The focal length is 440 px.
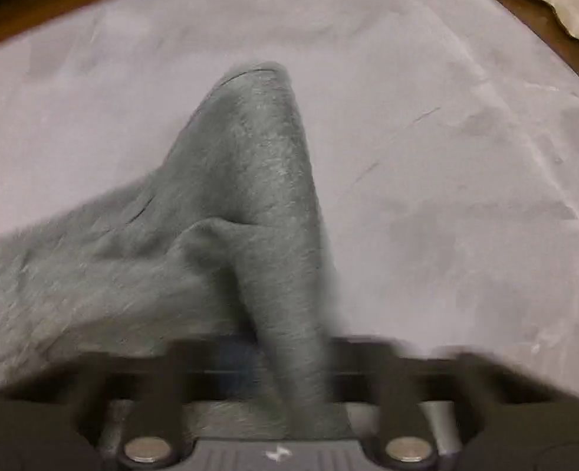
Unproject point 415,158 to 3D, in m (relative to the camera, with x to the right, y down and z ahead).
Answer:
(0.078, -0.047, 0.266)

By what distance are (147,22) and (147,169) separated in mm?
149

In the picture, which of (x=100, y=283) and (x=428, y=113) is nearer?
(x=100, y=283)

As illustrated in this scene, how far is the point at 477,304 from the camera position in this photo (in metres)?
0.223

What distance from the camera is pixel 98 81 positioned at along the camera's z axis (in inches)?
10.99

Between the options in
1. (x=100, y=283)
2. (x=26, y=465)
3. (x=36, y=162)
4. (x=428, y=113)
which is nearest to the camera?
(x=26, y=465)

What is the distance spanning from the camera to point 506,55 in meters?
0.332

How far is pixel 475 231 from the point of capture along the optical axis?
9.61 inches

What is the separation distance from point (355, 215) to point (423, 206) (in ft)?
0.137

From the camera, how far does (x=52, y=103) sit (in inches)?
10.53

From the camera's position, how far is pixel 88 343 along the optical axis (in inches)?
7.70

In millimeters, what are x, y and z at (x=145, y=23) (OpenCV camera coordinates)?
(-113, -167, 312)

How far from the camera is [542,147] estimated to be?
282 millimetres

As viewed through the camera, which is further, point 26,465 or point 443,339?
point 443,339

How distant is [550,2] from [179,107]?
4.923 feet

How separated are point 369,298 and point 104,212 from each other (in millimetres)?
151

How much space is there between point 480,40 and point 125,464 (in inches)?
15.60

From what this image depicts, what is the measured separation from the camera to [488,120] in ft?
0.947

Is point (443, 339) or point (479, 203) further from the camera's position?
point (479, 203)

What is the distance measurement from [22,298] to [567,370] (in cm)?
30.1

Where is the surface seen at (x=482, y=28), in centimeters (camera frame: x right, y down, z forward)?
(17.7, -18.8, 34.8)

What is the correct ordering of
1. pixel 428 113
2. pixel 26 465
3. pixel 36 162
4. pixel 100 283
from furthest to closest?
1. pixel 428 113
2. pixel 36 162
3. pixel 100 283
4. pixel 26 465

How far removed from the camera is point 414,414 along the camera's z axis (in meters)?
0.069
